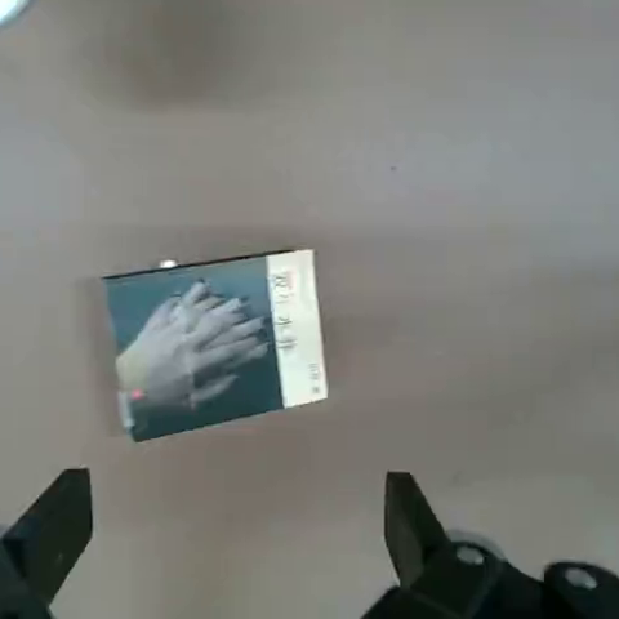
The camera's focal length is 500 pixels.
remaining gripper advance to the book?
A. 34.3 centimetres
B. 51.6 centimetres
A

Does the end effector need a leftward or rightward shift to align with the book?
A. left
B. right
A

